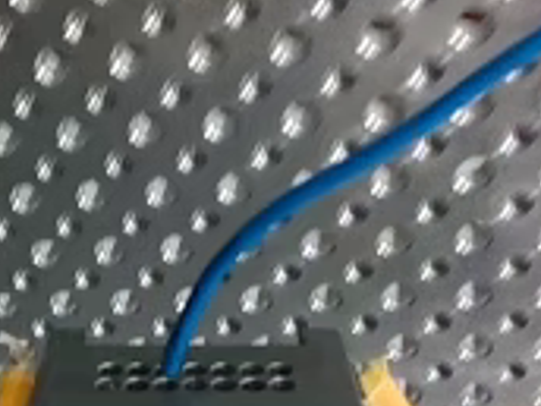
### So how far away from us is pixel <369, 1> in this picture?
Roughly 21.7 centimeters.

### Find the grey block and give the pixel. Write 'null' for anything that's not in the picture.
<199, 388>

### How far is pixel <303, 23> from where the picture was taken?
Roughly 22.2 centimeters.

